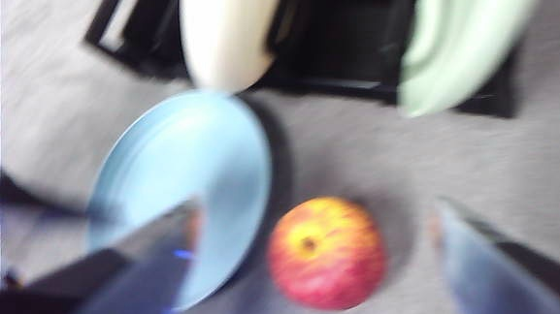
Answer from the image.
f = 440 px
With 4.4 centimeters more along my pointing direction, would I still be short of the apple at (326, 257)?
yes
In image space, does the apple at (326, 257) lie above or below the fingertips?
below
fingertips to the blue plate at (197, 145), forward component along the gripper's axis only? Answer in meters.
0.272 meters
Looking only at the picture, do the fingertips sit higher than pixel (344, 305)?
yes
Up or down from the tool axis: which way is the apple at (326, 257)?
down
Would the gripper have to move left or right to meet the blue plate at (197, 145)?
left
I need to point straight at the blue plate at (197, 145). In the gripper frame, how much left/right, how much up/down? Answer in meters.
left by 0.116 meters, down by 0.102 meters
